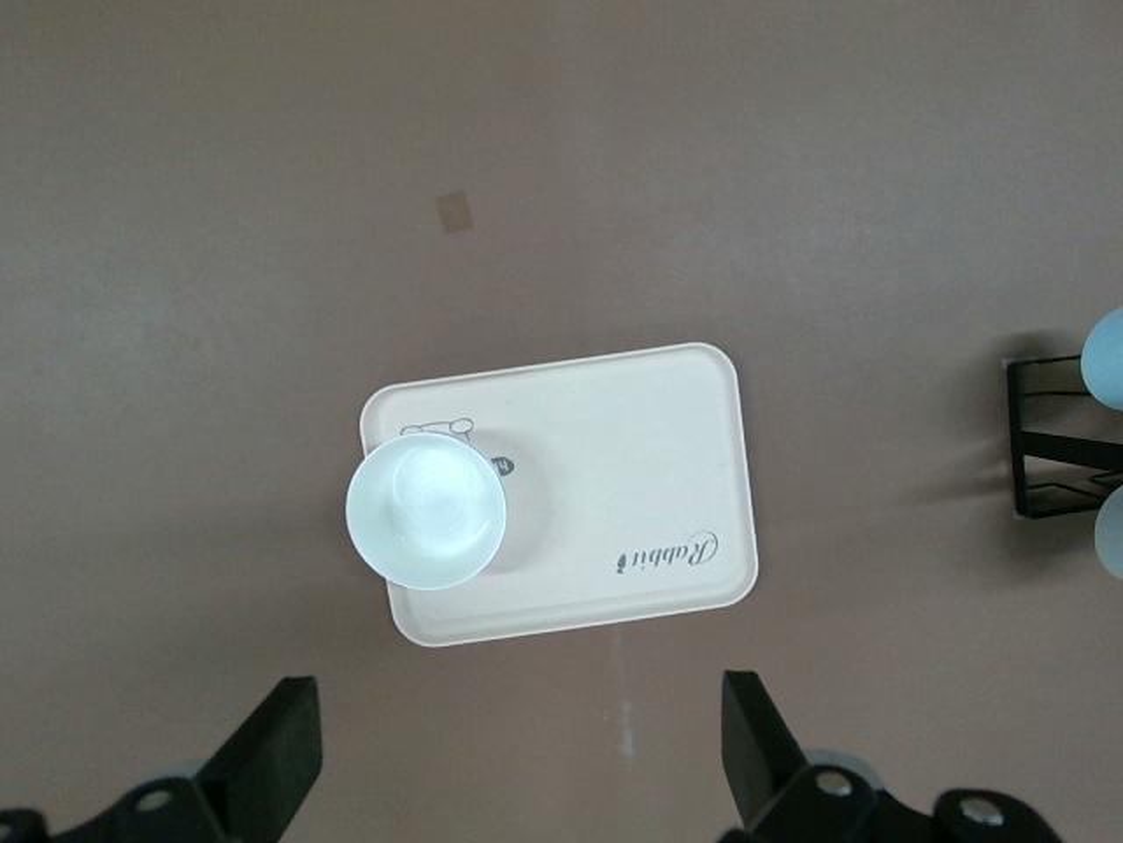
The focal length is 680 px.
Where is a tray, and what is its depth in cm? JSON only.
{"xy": [650, 475], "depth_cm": 55.7}
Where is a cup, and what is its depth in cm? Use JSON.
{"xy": [427, 511], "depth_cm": 54.3}
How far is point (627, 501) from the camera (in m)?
0.559
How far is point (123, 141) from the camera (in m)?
0.527
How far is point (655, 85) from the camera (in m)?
0.527
